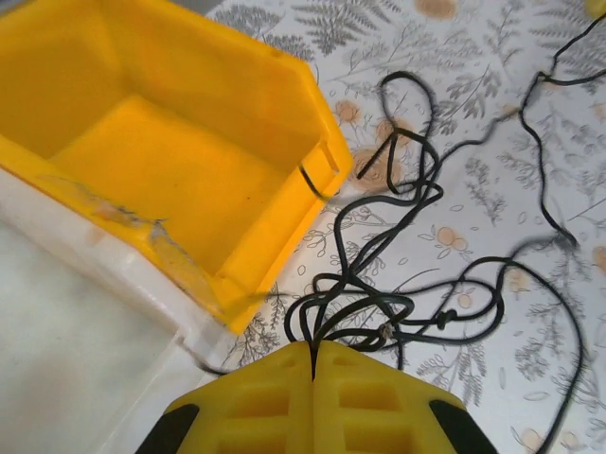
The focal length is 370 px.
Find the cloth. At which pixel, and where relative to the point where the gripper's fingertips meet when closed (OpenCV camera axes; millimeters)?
[454,57], offset (128, -183, 226)

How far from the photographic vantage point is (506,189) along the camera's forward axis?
256 mm

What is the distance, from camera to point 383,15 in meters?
0.339

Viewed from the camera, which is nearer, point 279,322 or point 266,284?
point 266,284

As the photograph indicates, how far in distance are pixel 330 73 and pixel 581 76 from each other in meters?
0.225

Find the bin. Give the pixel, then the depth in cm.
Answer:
(190, 170), 23.6 cm

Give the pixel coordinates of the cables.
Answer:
[369,306]

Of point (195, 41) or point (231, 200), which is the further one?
point (231, 200)

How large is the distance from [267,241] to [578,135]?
0.884 ft

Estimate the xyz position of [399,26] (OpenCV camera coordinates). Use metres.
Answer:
(0.085, -0.183, 0.333)

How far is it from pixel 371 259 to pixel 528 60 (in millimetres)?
256

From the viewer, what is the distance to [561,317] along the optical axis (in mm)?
214

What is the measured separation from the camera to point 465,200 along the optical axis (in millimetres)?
249

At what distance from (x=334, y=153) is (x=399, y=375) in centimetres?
15.0

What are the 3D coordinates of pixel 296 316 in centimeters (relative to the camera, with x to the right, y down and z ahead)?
(-0.5, 4.9, 20.2)

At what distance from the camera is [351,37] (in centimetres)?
32.0

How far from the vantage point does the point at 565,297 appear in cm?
22.1

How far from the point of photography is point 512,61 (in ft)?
1.061

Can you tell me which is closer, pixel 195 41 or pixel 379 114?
pixel 195 41

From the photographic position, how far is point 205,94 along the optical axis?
0.228 m
